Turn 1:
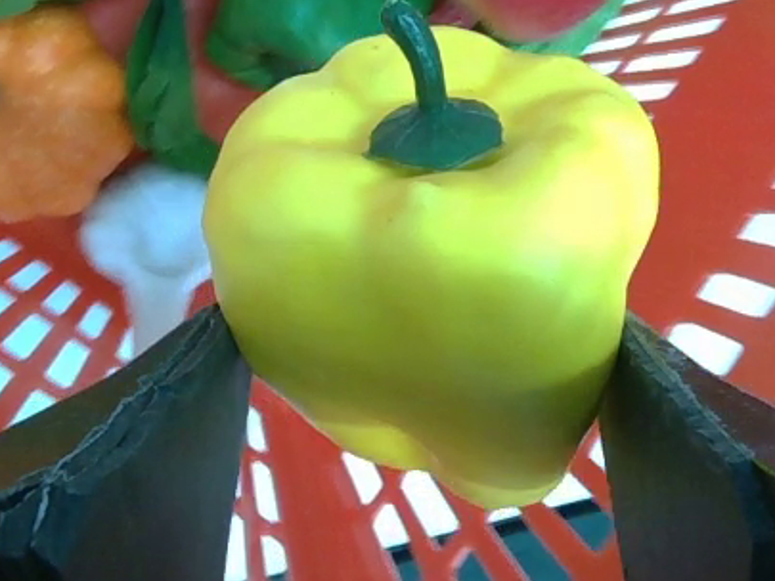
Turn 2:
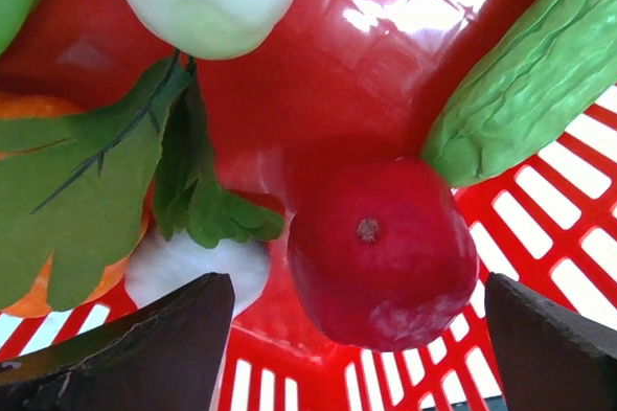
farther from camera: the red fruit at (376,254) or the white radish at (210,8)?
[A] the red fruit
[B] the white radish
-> A
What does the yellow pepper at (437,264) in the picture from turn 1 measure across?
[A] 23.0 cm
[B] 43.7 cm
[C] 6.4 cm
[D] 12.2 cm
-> C
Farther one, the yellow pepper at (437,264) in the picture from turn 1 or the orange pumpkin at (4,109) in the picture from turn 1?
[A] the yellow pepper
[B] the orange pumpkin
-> B
